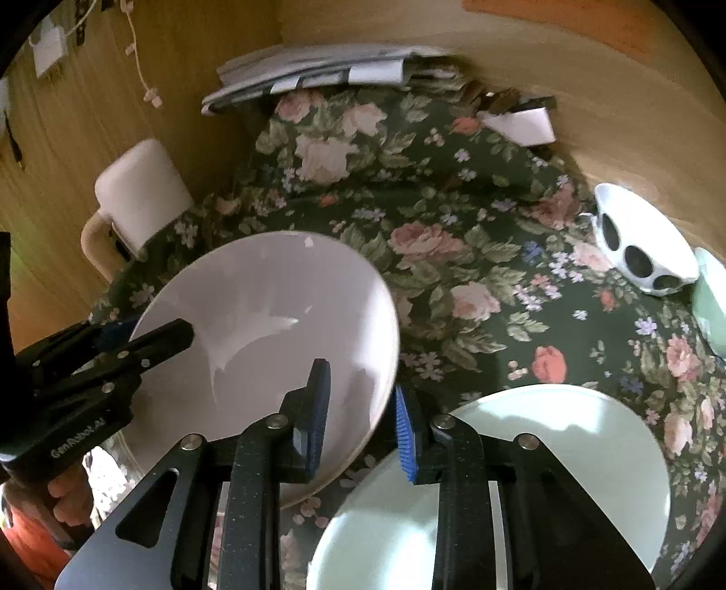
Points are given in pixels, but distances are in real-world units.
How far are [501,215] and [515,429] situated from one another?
19.4 centimetres

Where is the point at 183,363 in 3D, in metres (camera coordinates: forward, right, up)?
(0.143, -0.104, -0.038)

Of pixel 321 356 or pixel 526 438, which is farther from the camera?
pixel 321 356

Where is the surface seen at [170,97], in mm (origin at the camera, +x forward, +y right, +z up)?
(192, -201, 220)

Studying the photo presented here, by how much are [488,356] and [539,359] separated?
0.120 ft

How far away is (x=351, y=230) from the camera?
238 mm

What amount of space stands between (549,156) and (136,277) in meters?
0.407

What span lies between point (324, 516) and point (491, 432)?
3.61 inches

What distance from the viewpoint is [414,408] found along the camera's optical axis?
0.083m

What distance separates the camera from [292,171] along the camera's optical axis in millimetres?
253

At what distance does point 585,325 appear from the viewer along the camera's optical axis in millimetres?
150

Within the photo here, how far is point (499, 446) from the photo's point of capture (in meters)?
0.066

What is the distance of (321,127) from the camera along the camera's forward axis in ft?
0.679

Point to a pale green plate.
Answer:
[566,454]

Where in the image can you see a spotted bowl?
(644,245)

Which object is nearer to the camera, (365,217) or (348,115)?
(348,115)

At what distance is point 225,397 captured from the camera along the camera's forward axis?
147 mm

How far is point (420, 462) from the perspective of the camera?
6.3cm
